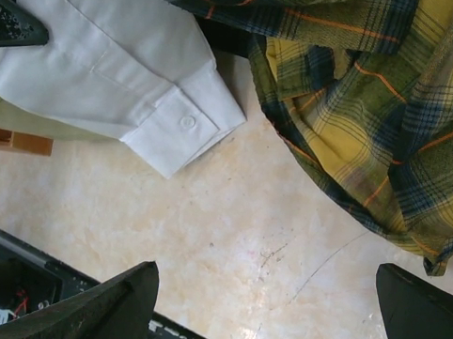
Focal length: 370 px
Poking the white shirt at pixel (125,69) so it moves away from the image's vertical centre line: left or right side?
Right

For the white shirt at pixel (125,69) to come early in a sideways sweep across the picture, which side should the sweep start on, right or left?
Left

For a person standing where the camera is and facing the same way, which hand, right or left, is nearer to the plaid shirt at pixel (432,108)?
Right

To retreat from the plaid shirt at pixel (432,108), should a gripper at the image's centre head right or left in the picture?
Left

